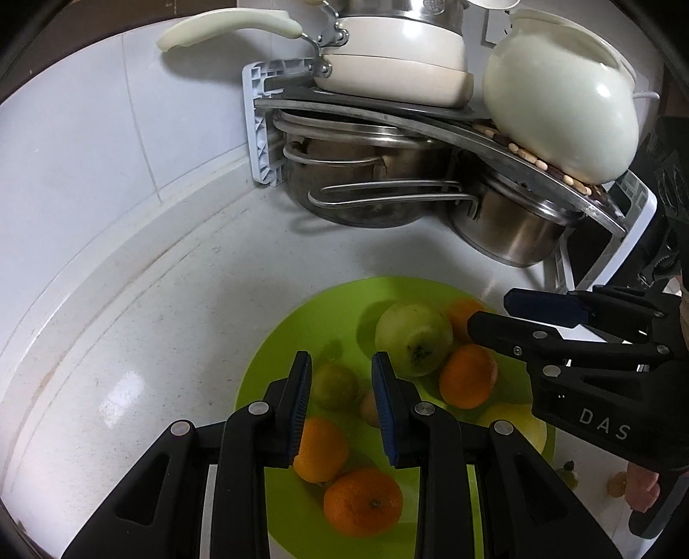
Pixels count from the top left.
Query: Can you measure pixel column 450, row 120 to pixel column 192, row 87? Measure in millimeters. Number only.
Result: 250
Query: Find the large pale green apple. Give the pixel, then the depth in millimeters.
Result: column 413, row 337, 142 mm
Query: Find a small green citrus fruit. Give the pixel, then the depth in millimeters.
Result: column 333, row 385, 142 mm
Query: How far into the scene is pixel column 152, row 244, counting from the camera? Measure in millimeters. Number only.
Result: 221
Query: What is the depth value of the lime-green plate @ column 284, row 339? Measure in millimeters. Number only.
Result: 168
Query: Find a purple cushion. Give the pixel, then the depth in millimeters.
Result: not in frame
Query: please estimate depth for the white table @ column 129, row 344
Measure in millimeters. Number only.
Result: 172
